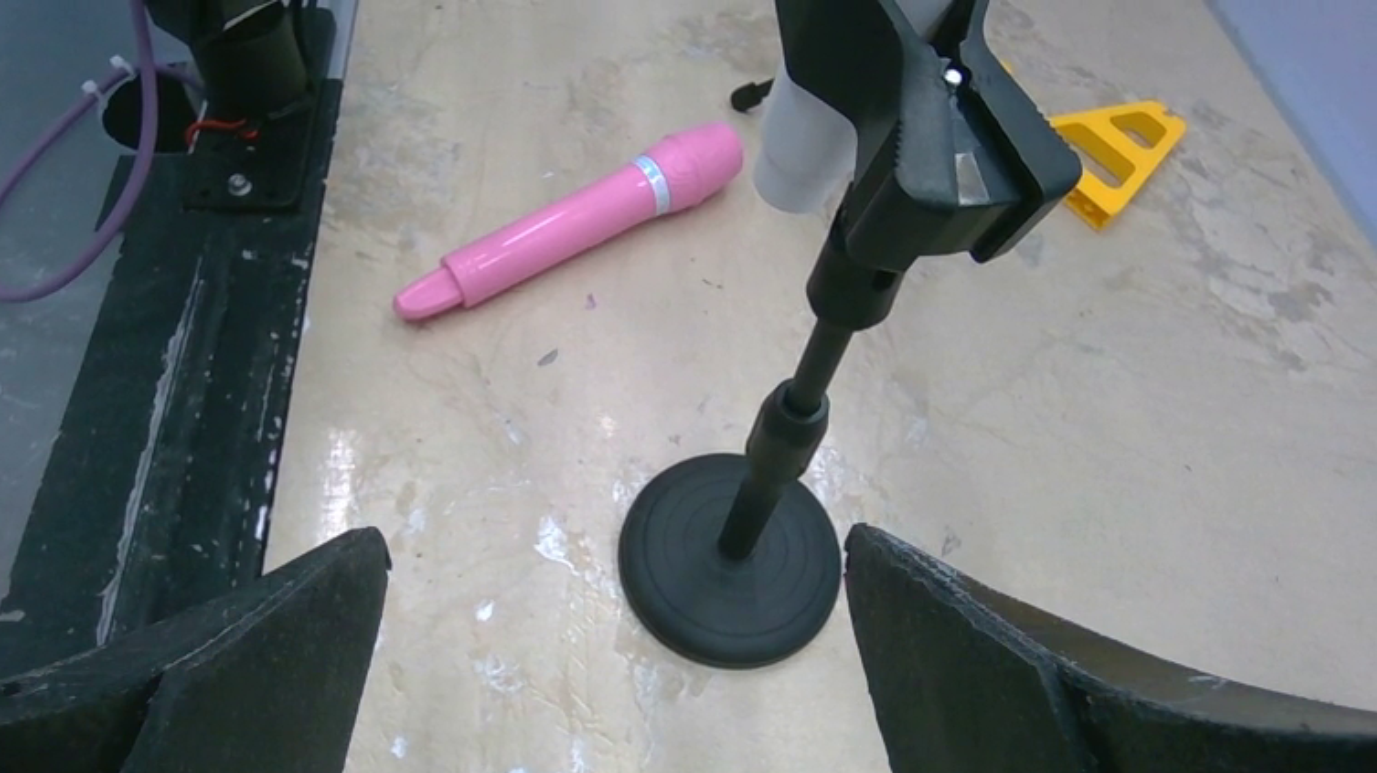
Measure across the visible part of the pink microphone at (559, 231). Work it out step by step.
Actual size ≈ 23.6 cm
Endpoints: (396, 313), (740, 141)
Size in the image = √((740 - 396)² + (313 - 141)²) = 385 px
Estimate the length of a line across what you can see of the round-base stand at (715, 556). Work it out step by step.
Actual size ≈ 10.7 cm
Endpoints: (627, 514), (828, 611)
Size in the image = √((828 - 627)² + (611 - 514)²) = 223 px
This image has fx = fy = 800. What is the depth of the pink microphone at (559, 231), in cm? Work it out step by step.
Depth = focal length × actual size / size in the image = 800 × 23.6 / 385 = 49.0 cm
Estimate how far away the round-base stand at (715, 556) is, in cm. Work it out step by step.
Depth = focal length × actual size / size in the image = 800 × 10.7 / 223 = 38.4 cm
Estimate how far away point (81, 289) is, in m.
0.450
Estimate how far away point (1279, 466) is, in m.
0.446
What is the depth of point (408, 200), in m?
0.507
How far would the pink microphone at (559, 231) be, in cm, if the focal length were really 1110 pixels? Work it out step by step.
Depth = focal length × actual size / size in the image = 1110 × 23.6 / 385 = 68.0 cm
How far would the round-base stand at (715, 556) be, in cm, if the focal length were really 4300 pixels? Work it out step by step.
Depth = focal length × actual size / size in the image = 4300 × 10.7 / 223 = 206.3 cm
